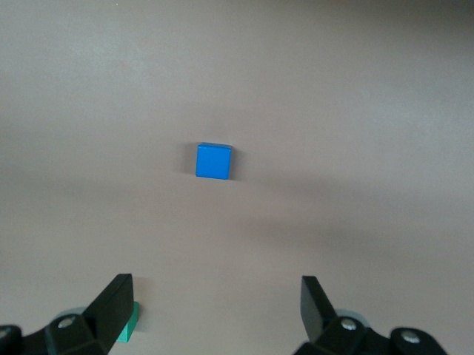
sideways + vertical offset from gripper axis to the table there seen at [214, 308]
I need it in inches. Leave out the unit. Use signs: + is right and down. -1.3, 9.1
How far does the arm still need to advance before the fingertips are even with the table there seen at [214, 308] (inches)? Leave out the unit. 14.2
